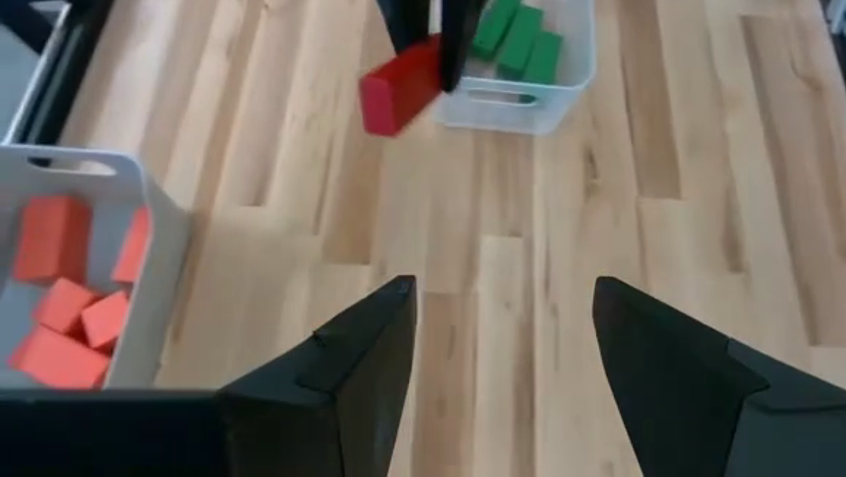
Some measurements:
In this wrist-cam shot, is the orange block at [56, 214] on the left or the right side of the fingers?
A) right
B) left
B
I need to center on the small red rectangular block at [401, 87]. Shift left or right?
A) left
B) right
A
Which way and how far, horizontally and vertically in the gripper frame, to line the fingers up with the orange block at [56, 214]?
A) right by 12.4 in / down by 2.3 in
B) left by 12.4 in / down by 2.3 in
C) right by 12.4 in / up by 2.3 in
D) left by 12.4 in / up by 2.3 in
B
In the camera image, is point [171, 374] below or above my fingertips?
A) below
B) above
A
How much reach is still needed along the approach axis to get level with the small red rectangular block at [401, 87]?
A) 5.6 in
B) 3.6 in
B
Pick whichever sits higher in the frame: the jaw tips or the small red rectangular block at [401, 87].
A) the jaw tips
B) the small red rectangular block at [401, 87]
B
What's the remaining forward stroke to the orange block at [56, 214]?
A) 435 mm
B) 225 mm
B
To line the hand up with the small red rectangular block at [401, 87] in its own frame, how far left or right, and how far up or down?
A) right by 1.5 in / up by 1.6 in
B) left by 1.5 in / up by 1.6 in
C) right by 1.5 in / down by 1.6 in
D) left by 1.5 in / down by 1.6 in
B
